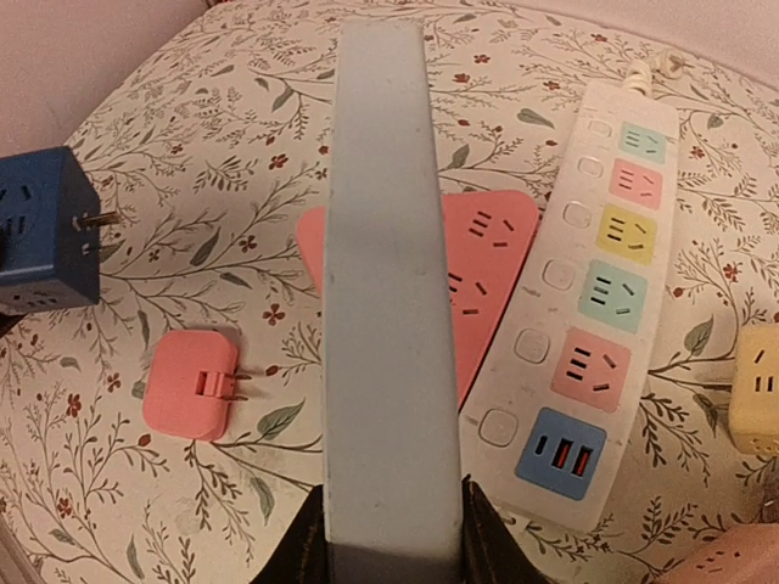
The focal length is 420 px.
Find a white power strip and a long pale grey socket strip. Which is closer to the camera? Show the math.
White power strip: at (550, 408), depth ≈ 17.0 cm
Long pale grey socket strip: at (393, 499), depth ≈ 7.0 cm
Comparison: 7.0 < 17.0
Closer to the camera: long pale grey socket strip
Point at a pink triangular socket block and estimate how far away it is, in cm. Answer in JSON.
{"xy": [488, 225], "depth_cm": 21.5}
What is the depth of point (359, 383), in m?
0.08
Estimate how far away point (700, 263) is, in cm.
21.9
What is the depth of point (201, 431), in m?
0.20
